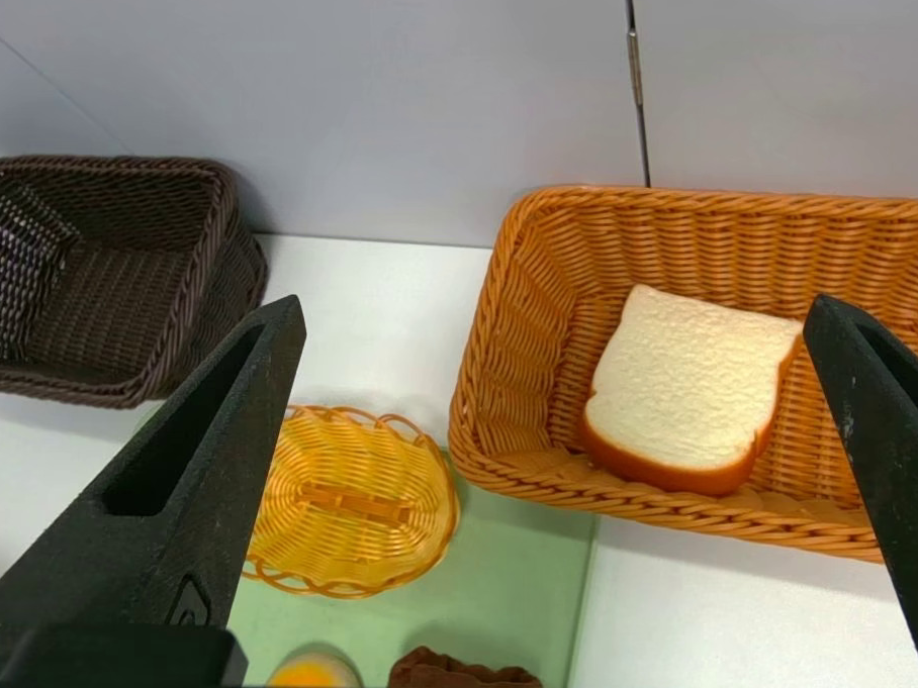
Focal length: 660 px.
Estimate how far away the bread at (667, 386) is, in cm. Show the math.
Real span ~ 10.0 cm
Edge pixels: (597, 366), (772, 417)
Span in pixels = sqrt((772 - 597)**2 + (417 - 366)**2) = 182 px
Distance = focal length * real span / span in pixels = 660 * 10.0 / 182 = 36.3 cm
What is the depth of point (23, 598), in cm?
6.2
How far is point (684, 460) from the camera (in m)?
0.34
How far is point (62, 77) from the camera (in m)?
0.45
